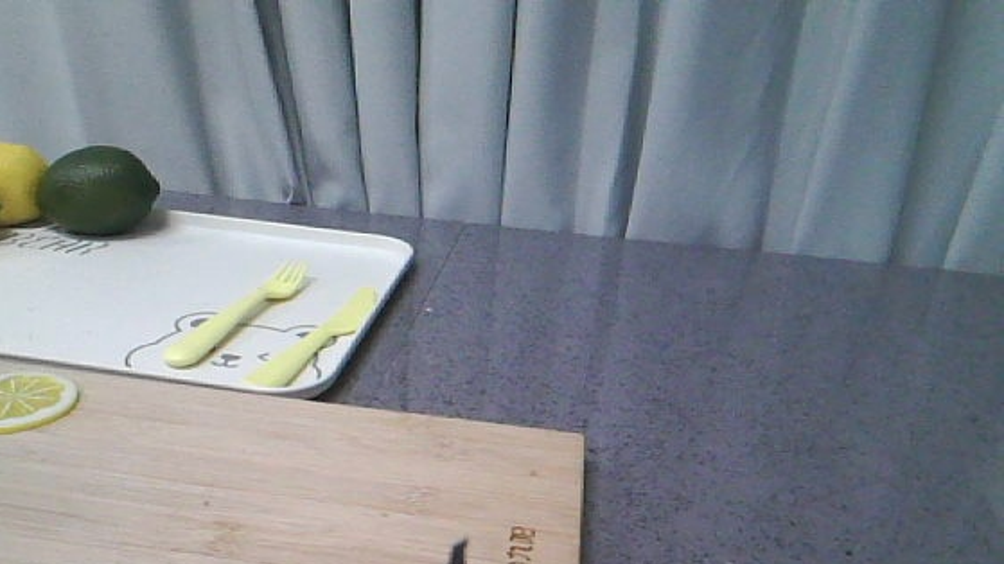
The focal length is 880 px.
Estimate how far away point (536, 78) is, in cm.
71.2
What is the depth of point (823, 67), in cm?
67.2
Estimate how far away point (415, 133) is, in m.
0.772
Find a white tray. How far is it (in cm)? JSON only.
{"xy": [47, 295], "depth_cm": 59.6}
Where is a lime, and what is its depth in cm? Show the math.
Position in the image: (99, 189)
Opposite edges: (98, 146), (98, 234)
Span in the image = 234 - 146 = 88 px
Physical span ≈ 6.6 cm
Distance = focal length * physical span / span in the image = 880 * 6.6 / 88 = 66.0 cm
